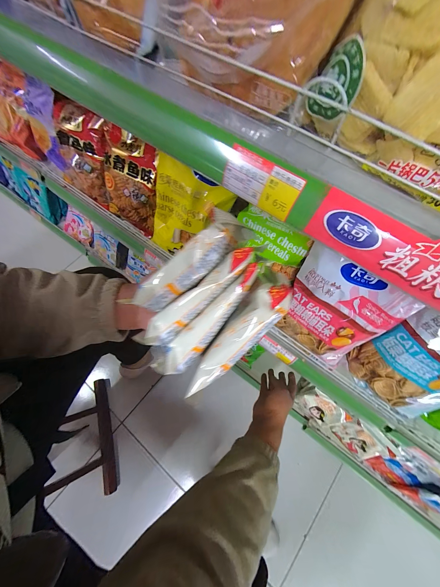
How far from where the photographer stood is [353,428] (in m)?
0.532

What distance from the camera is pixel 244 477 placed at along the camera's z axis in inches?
11.55

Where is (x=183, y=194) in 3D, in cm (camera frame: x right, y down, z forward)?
(-5.6, -15.3, 33.3)

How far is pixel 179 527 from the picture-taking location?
0.812 ft

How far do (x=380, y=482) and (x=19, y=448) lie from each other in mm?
756

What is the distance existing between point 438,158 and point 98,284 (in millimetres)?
334

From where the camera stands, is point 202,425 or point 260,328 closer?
point 260,328

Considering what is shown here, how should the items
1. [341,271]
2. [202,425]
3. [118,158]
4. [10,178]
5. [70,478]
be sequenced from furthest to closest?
[10,178]
[202,425]
[70,478]
[118,158]
[341,271]

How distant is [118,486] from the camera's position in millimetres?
622

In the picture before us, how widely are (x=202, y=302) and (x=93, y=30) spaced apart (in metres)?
0.275

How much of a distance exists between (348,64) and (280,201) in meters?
0.084

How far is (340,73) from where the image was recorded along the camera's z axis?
0.439ft

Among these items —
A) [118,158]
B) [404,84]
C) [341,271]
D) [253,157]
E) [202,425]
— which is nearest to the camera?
[404,84]

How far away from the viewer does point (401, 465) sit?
501 mm

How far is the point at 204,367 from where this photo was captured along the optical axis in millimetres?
172

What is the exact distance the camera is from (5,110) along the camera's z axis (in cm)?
48.9

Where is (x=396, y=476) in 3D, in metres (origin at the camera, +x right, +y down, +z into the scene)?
(0.427, 0.444, 0.521)

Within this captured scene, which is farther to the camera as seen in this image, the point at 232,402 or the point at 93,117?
the point at 232,402

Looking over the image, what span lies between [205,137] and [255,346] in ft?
1.606

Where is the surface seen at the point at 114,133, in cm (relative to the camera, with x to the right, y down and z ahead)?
(-18.3, -27.8, 37.5)

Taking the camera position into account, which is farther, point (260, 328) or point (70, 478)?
point (70, 478)

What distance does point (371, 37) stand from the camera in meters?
0.121

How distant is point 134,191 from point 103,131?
4.63 inches
